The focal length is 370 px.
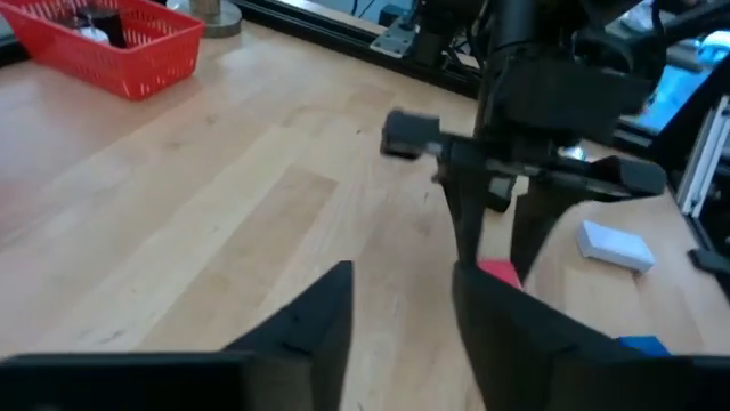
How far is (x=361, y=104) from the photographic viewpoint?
0.455 m

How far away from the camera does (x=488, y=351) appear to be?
8.1cm

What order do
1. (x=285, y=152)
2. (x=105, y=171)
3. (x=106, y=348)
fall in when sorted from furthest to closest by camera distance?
1. (x=285, y=152)
2. (x=105, y=171)
3. (x=106, y=348)

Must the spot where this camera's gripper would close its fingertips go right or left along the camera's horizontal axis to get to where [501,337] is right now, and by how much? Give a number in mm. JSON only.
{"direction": "right", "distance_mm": 17}

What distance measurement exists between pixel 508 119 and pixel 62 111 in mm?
376

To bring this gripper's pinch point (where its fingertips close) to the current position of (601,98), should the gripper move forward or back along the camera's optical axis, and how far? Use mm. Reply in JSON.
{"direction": "forward", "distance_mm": 71}

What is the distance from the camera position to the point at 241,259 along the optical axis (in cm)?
25.9

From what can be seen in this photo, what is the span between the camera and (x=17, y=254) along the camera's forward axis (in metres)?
0.226

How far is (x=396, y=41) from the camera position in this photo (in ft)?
1.877

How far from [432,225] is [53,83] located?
1.273 feet

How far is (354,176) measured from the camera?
0.353m

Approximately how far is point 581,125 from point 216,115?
1.075ft

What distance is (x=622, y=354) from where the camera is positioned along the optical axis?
57 millimetres

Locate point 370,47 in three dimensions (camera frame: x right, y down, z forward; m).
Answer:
(0.003, -0.240, 0.546)

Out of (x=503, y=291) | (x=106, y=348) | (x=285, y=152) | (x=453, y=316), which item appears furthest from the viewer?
(x=285, y=152)

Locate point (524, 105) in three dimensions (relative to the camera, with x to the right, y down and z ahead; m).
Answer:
(0.083, -0.055, 0.197)

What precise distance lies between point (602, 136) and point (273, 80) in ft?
1.235

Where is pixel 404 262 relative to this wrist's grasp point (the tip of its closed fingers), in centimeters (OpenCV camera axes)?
(1.8, 2.2, 18.1)

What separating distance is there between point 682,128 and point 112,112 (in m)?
0.670

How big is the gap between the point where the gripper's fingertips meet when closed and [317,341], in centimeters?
5.0

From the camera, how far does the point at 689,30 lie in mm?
424

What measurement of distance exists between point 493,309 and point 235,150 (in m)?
0.313

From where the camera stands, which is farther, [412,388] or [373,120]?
[373,120]

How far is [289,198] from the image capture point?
313 mm

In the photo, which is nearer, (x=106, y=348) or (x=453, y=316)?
(x=106, y=348)

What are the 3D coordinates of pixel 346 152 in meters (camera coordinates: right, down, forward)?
(-0.022, -0.058, 0.377)

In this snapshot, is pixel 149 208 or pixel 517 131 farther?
pixel 149 208
